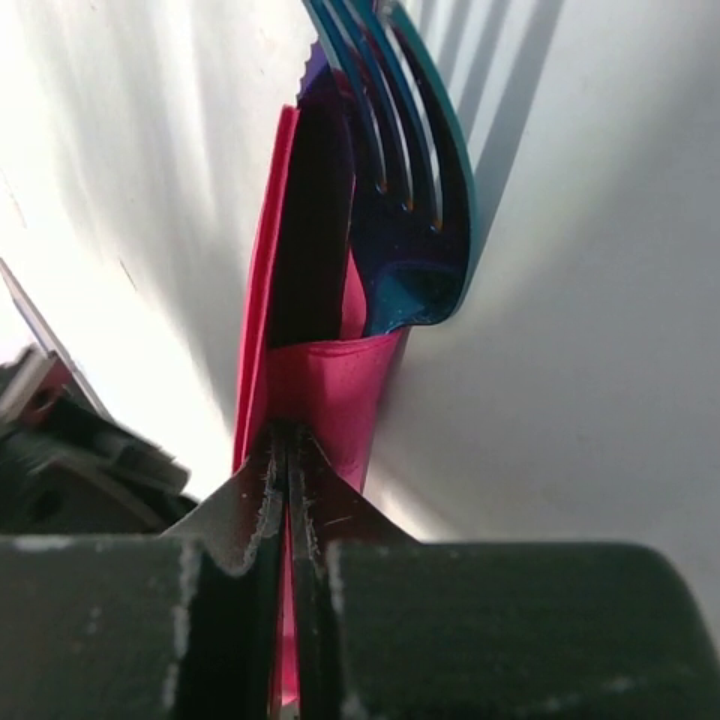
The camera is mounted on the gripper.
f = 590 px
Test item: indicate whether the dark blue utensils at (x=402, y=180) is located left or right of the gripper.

Right, that's it.

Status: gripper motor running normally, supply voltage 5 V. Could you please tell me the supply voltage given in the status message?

The supply voltage is 5 V.

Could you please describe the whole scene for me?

Dark gripper jaws are at the bottom of the view, around a folded pink holder with shiny cutlery sticking out of it. The holder is over a pale surface, where bright light casts streaky shadows. Another dark, blurry mechanical-looking part is visible at the left edge.

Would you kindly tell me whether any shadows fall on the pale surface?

Yes, there are.

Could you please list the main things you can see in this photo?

A fork, a knife, a pink napkin or pouch, and dark gripper jaws.

